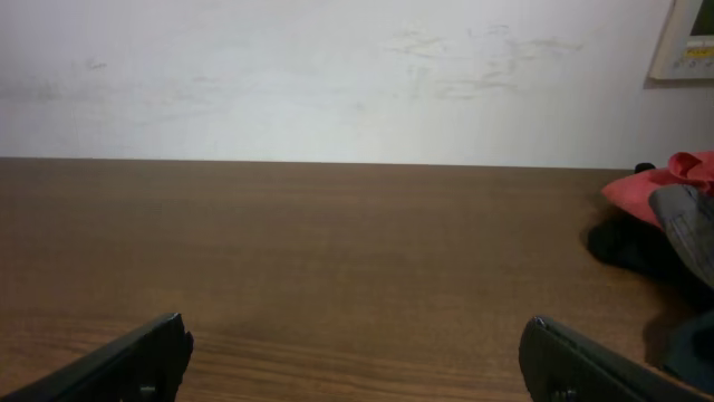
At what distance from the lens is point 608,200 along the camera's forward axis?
497 mm

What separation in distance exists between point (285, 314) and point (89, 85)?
1.936ft

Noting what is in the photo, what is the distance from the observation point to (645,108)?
534mm

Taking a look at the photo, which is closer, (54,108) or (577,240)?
(577,240)

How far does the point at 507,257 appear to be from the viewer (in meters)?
0.396

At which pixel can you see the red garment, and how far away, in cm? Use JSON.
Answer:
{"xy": [638, 193], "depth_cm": 42.4}

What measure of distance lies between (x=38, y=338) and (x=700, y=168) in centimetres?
70.4

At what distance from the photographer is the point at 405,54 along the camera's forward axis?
0.541 metres

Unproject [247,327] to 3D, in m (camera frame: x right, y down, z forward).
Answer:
(-0.095, 0.114, 0.322)

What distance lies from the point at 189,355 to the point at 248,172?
1.803 feet

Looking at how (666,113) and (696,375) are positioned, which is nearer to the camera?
(696,375)

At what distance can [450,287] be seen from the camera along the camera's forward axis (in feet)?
1.176

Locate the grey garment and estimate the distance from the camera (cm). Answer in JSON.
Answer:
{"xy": [690, 223], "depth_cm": 33.5}

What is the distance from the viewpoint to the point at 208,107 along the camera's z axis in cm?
62.4

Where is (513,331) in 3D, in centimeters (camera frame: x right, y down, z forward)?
(13.7, 11.2, 30.8)

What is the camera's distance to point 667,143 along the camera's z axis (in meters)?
0.554

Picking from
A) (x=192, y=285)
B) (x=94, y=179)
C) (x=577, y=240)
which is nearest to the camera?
(x=192, y=285)

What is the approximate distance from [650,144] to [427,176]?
348mm

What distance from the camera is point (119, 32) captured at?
58.4cm
